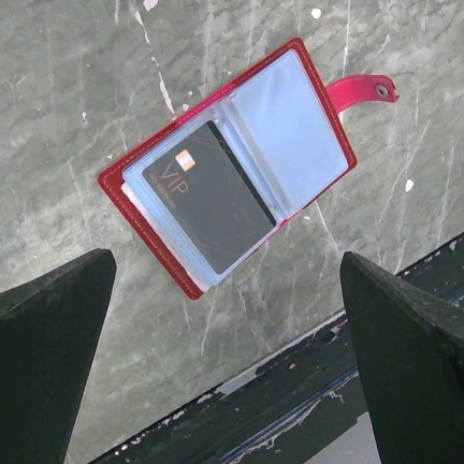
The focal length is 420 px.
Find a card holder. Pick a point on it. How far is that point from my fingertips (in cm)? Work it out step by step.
Where the fingertips would meet: pixel (246, 262), depth ≈ 14.9 cm
Card holder: pixel (216, 182), depth ≈ 26.2 cm
Forward = object depth - fingertip depth = 26.2 - 14.9 = 11.3 cm
Right of the fingertips ≈ -1.8 cm
Down from the fingertips ≈ -3.6 cm
Distance = √(forward² + right² + down²) = √(11.3² + (-1.8)² + (-3.6)²) = 12.0 cm
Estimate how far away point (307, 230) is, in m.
0.315
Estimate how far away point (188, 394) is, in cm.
30.1
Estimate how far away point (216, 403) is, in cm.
31.1
